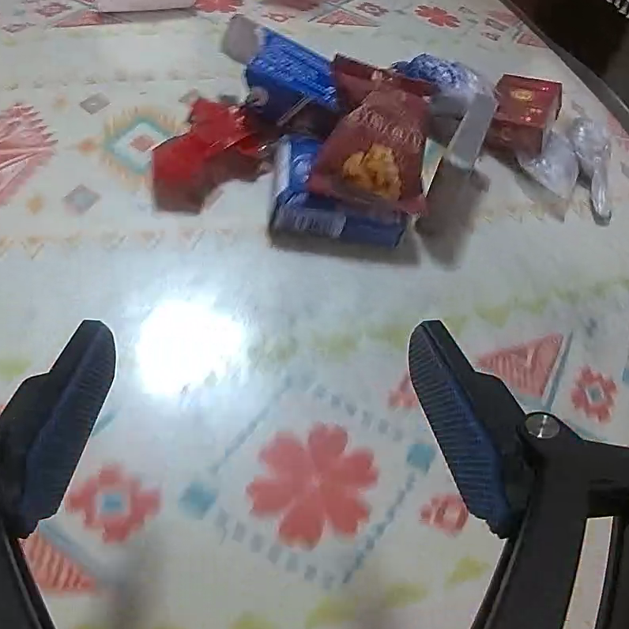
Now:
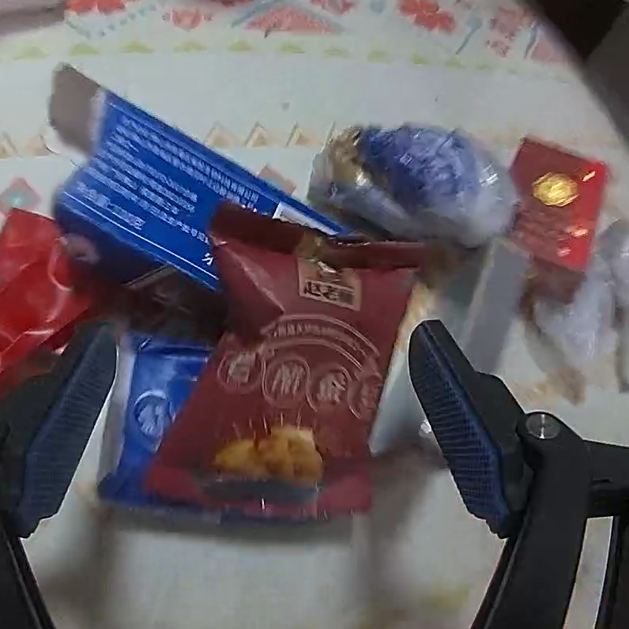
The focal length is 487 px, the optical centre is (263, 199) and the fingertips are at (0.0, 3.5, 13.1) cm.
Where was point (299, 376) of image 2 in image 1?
[383, 121]
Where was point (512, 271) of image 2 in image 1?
[486, 106]
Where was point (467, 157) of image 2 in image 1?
[460, 68]
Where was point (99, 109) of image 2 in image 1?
[260, 34]
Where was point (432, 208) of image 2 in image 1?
[442, 92]
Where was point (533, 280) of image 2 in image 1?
[512, 140]
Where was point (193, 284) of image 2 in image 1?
[319, 108]
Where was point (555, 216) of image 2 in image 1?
[524, 106]
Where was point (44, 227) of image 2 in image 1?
[220, 104]
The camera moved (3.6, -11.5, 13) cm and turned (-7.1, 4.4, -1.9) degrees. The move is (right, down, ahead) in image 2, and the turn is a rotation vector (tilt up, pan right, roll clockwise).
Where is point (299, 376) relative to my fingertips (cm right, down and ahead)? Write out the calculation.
Match in image 1: (383, 121)
Lens distortion: small
Without the rotation = (383, 121) rotated by (7.1, -4.4, 1.9) degrees = (350, 63)
Disparity in y = 63 - 376 = -313 px
Pixels from centre = 63 - 199 = -136 px
Depth = (focal length × move down - pixels from centre × move ahead) / disparity = (487 × (-11.5) - (-136) × 13) / (-313) = (-5600.5 - (-1768)) / (-313) = -3832.5 / (-313) = 12.2 cm
Right of the camera ≈ 0.9 cm
Down from the camera ≈ 4.7 cm
Offset = (right, down, depth) - fingertips = (0.9, 4.7, 12.2) - (0.0, 3.5, 13.1) = (0.9, 1.2, -0.9) cm
Is that point where the fingertips would close? yes
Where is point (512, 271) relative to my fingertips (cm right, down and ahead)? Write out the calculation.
Match in image 1: (486, 106)
Lens distortion: too large to triangulate
Depth by eye ≈ 15.2 cm
Right of the camera ≈ 8.6 cm
Down from the camera ≈ 2.5 cm
Offset = (right, down, depth) - fingertips = (8.6, 2.5, 15.2) - (0.0, 3.5, 13.1) = (8.6, -1.0, 2.1) cm
Is that point where the fingertips would close? no
